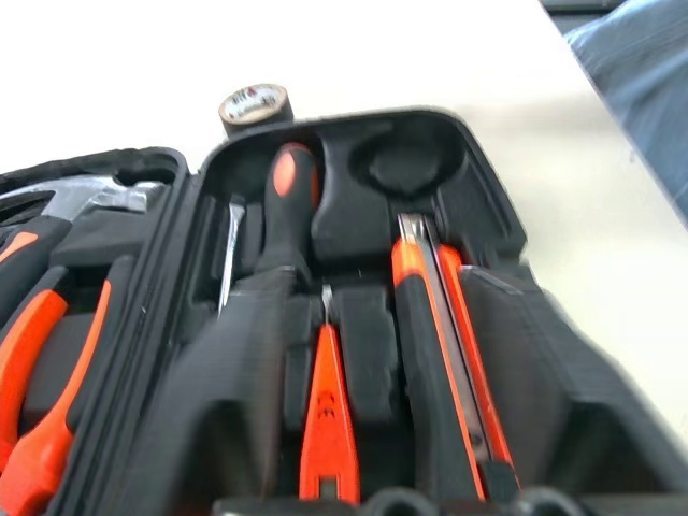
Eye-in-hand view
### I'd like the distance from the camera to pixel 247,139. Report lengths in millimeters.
235 mm

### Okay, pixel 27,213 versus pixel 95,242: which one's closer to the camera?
pixel 95,242

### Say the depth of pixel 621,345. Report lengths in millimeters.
158 mm

